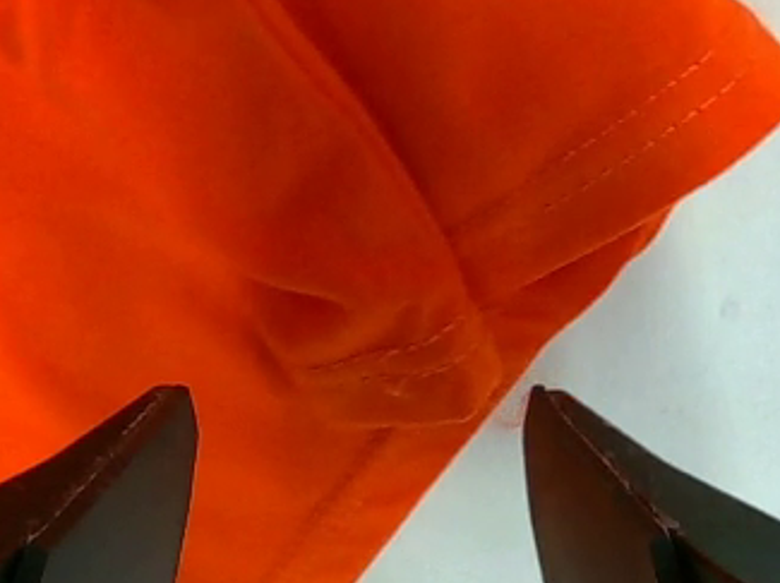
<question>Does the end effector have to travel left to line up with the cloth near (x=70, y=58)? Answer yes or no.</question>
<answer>Yes</answer>
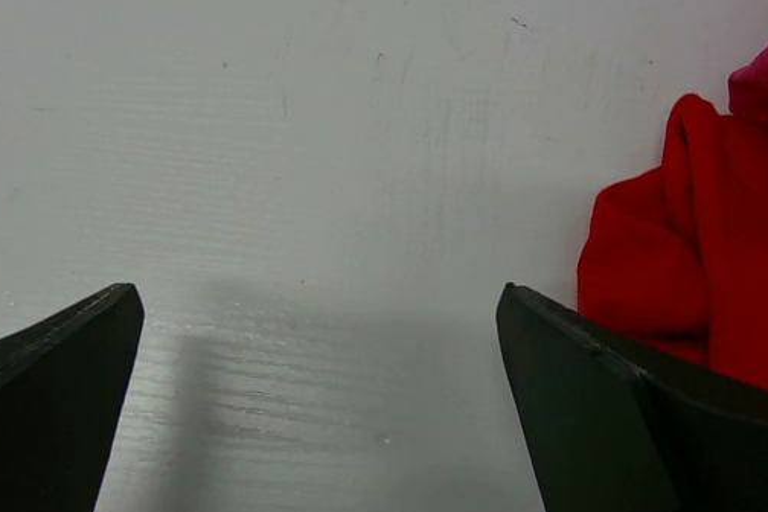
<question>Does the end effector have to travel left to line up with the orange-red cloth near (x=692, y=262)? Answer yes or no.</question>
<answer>No</answer>
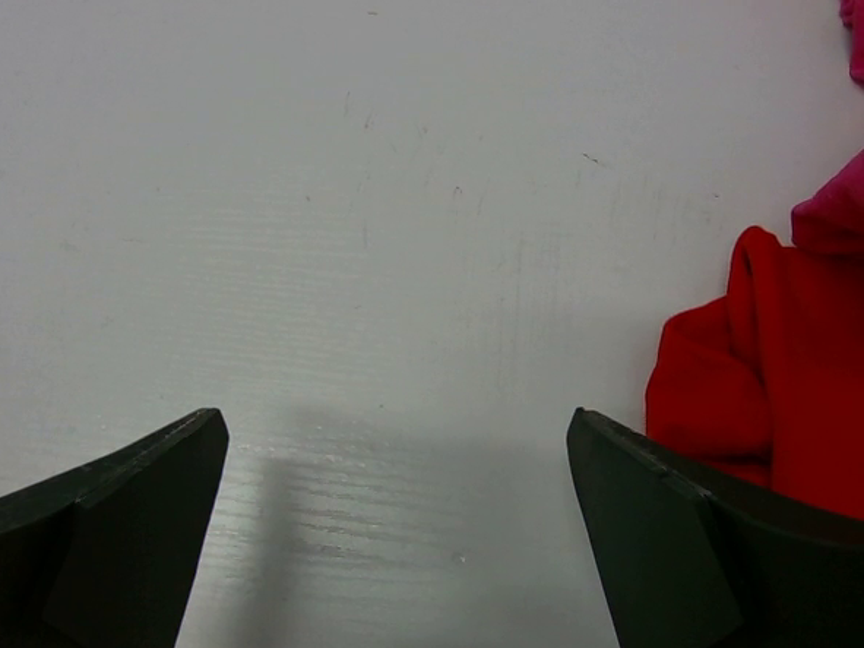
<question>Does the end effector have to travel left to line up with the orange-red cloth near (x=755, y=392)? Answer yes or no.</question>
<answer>No</answer>
